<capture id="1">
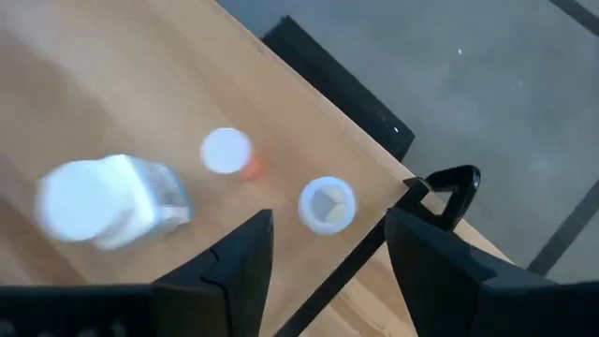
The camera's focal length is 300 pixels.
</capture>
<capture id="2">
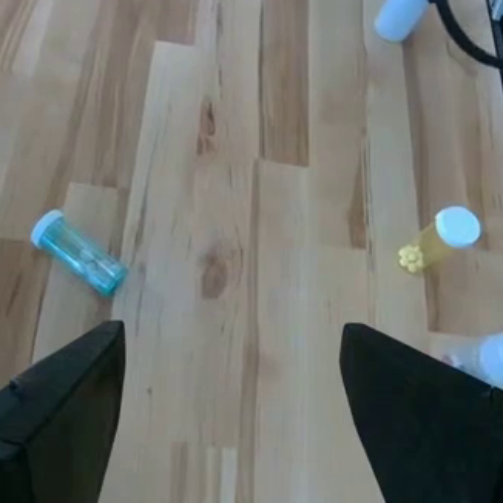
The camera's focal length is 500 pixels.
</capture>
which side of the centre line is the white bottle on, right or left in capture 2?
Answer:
Right
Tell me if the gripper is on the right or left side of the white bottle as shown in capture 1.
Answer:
Right
